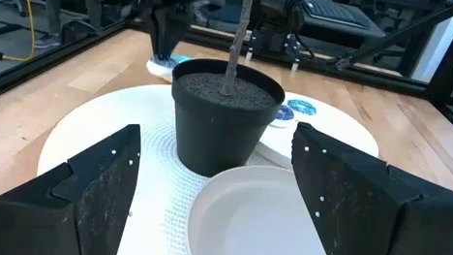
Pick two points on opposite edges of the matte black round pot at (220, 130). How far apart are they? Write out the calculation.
Actual size: about 10.0 cm
Edge pixels: (175, 117), (274, 117)
Size in pixels = 274 - 175 = 99 px
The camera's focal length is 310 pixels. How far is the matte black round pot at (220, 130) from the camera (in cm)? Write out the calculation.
Distance = focal length * actual size / size in pixels = 310 * 10.0 / 99 = 31.3 cm
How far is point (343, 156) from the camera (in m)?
0.081
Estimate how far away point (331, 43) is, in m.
0.870
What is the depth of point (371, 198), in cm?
6.9
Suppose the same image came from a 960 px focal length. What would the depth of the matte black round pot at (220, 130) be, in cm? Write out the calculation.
Distance = focal length * actual size / size in pixels = 960 * 10.0 / 99 = 97.0 cm
